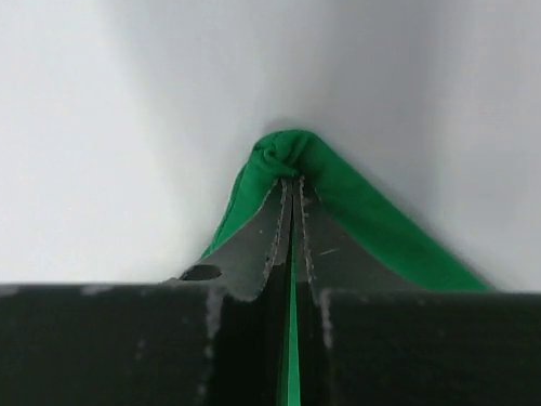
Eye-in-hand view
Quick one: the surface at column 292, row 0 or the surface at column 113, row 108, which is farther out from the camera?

surface at column 113, row 108

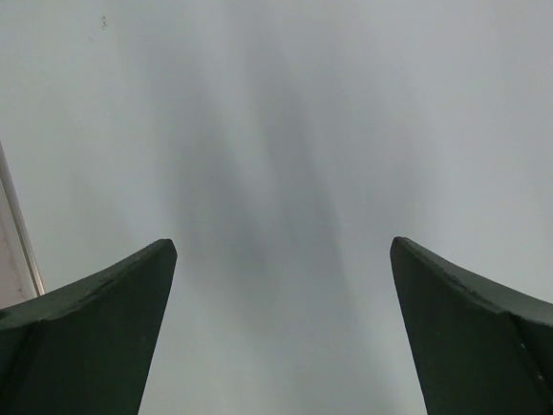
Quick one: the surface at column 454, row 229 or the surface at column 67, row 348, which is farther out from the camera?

surface at column 454, row 229

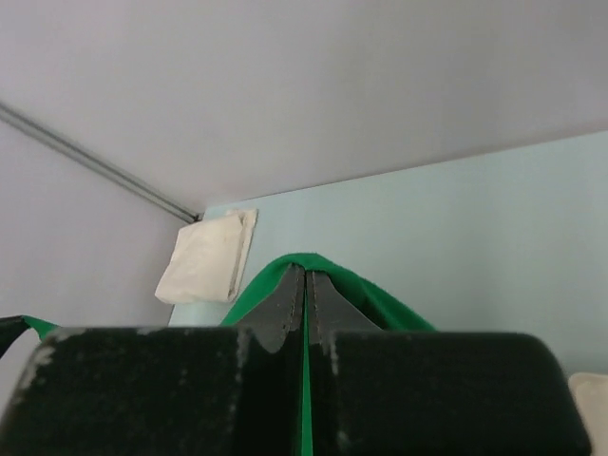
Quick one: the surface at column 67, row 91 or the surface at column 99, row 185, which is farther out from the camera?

surface at column 99, row 185

